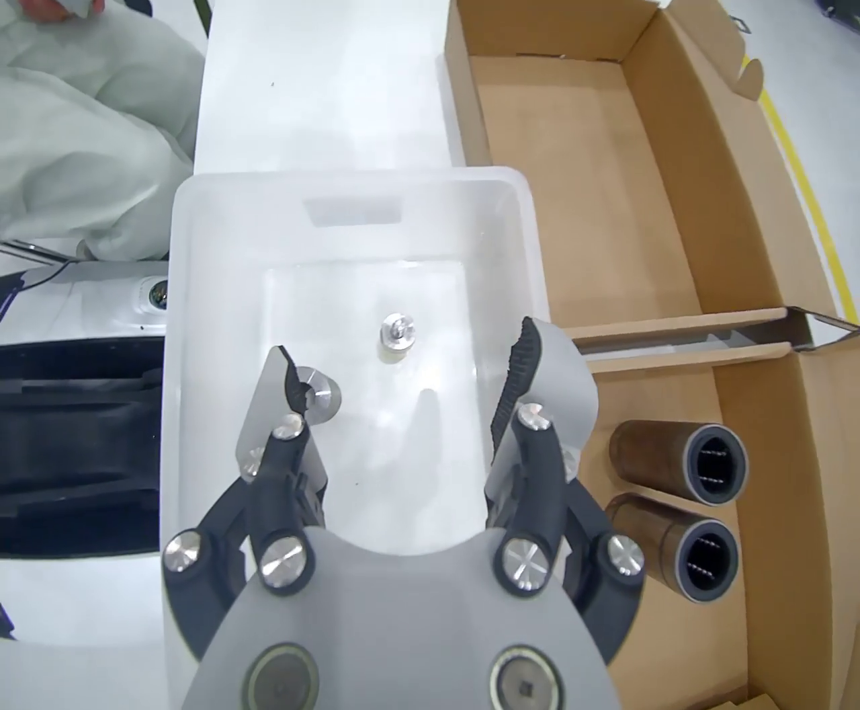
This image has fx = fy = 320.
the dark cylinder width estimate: 48 mm
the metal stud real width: 23 mm
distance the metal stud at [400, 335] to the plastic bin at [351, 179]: 97 mm
